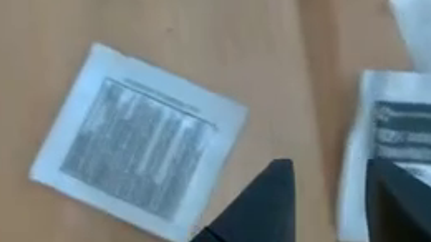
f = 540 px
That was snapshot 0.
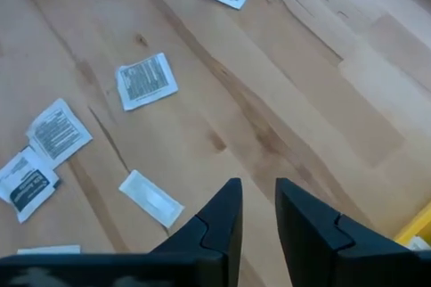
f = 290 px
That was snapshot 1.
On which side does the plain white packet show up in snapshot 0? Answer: left
